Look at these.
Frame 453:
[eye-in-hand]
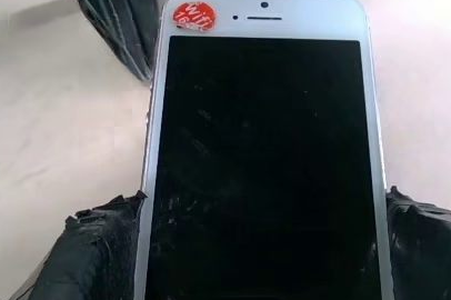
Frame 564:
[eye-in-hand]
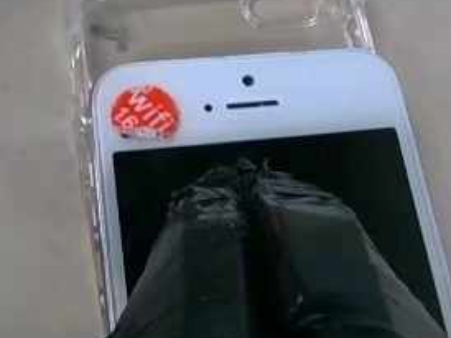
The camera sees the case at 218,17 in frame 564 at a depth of 5.1 inches.
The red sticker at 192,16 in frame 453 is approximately 0.5 inches in width.
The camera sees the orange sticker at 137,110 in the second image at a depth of 4.4 inches.
